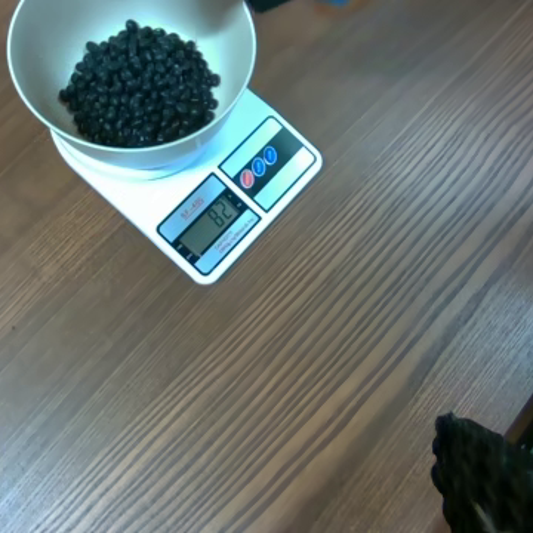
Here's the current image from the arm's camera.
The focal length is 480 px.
How much further along its pointing direction must the tool tip go to reach the level of the white scale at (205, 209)? No need to be exact.
=> That'd be 29 centimeters.
Which horizontal and vertical shift centers the end effector on the bowl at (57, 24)? No need to be exact.
=> Move the gripper 12 centimeters to the left and 8 centimeters up.
70 centimeters forward along the gripper axis — would that still leave it short of the bowl?
=> No
Within 3 centimeters, is the end effector aimed at the white scale?
=> No
